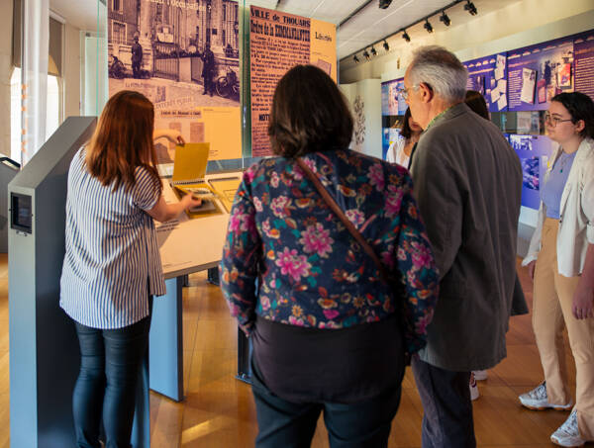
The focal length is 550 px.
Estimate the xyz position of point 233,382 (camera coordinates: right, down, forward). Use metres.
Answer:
(-0.39, 0.97, 3.39)

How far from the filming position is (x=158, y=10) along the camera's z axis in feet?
8.63

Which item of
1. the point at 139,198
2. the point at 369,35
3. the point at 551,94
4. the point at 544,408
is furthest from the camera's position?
the point at 369,35

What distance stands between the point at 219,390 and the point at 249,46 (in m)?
2.02

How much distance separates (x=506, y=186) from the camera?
179cm

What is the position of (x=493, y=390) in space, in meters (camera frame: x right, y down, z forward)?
(1.16, 0.98, 3.27)

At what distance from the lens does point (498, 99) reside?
24.5 feet

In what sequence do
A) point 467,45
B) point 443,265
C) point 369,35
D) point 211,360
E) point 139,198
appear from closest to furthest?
point 443,265
point 139,198
point 211,360
point 467,45
point 369,35

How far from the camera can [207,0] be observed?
2.89 meters

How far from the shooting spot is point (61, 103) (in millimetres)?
10172

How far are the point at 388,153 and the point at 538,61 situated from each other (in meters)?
3.55

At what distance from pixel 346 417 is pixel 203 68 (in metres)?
2.11

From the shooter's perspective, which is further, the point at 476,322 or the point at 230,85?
the point at 230,85

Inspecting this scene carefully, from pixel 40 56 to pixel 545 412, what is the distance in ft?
15.0

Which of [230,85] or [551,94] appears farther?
[551,94]

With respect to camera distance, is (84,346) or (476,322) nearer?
(476,322)

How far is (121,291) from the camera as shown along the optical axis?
198cm

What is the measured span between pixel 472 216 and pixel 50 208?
59.5 inches

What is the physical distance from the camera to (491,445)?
8.67 ft

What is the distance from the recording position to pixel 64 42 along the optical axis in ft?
32.9

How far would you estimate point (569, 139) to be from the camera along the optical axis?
2.70 m

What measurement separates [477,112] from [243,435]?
1.91 metres

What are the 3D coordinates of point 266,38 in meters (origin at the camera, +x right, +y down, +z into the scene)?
(-0.18, -1.11, 3.31)
